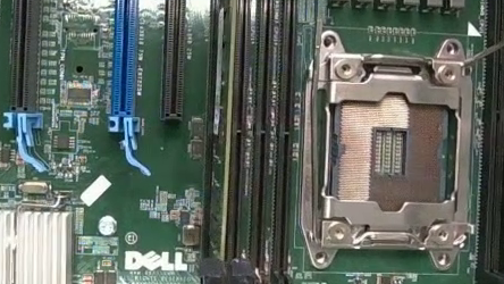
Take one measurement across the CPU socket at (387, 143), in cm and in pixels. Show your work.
Actual span ≈ 8.3 cm
Edges: (386, 247), (388, 55)
Span in pixels = sqrt((388 - 386)^2 + (247 - 55)^2) = 192 px
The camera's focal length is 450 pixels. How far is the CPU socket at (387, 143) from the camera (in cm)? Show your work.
Distance = focal length * actual span / span in pixels = 450 * 8.3 / 192 = 19.5 cm
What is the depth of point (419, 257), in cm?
19.9
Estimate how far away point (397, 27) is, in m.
0.197
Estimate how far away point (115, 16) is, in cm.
18.1
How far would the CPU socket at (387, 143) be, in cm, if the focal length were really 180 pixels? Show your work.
Distance = focal length * actual span / span in pixels = 180 * 8.3 / 192 = 7.8 cm
